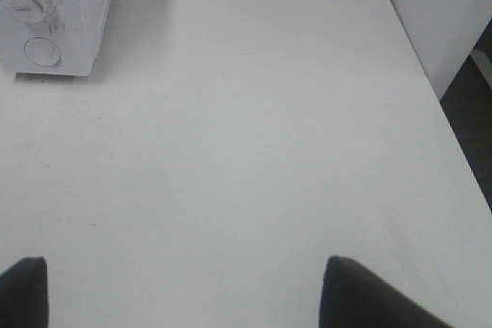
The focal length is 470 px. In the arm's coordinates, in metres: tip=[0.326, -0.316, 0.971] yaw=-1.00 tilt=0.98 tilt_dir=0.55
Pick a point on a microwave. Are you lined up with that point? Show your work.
Microwave: at (63, 6)
Going straight down, the gripper lands: below the image
Error right in the image ≈ -0.105 m
Error up in the image ≈ 0.341 m
Image right, in the arm's axes = (cos(yaw), sin(yaw)) = (cos(-1.00), sin(-1.00)) = (0.540, -0.841)
Image up, in the arm's axes = (-sin(yaw), cos(yaw)) = (0.841, 0.540)
Move = error right × image right + error up × image up = -0.105 × (0.540, -0.841) + 0.341 × (0.841, 0.540) = (0.230, 0.272) m
Goal = tip + move = (0.326, -0.316) + (0.230, 0.272) = (0.556, -0.044) m
Distance to move = √(0.230² + 0.272²) = 0.356 m
Lined up (within 0.02 m)? 0.356 ≥ 0.02, so no
